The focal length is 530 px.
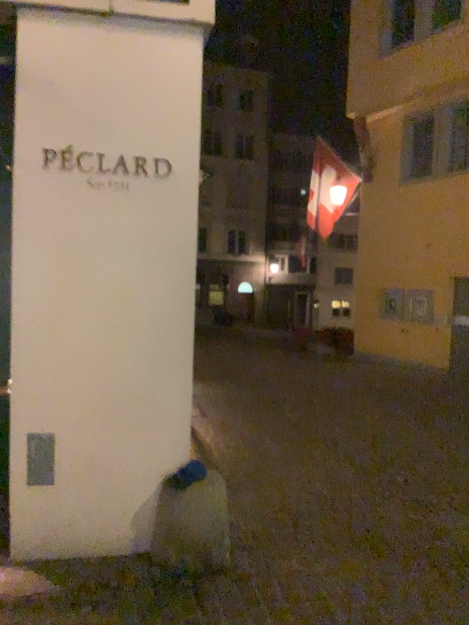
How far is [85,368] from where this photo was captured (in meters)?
2.97

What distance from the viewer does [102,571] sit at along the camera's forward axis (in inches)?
114

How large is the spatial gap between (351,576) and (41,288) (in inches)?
93.1

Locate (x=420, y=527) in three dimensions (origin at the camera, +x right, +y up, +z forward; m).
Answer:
(1.29, -1.54, 3.64)

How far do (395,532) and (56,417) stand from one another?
235 centimetres

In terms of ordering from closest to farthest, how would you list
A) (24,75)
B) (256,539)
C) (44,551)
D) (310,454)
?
(24,75) → (44,551) → (256,539) → (310,454)

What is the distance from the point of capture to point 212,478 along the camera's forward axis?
3002mm

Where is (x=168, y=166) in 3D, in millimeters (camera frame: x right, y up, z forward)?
(-366, 788, 2963)

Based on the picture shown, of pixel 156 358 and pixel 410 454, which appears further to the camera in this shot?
pixel 410 454

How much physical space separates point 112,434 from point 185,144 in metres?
1.71

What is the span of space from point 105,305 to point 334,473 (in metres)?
2.56

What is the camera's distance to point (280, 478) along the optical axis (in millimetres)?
4258

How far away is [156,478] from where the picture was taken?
121 inches

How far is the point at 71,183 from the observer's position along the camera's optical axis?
9.50 feet

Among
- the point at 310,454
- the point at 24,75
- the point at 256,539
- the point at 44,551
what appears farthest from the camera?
the point at 310,454

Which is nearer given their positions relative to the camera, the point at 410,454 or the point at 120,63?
the point at 120,63

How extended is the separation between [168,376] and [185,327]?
0.30 metres

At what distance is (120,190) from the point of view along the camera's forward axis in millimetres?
2945

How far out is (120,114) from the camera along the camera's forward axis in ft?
9.58

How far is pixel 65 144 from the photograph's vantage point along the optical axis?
2885mm

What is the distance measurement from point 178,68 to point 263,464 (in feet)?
10.4

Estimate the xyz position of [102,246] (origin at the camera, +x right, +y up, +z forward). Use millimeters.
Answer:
(-735, 332, 2951)
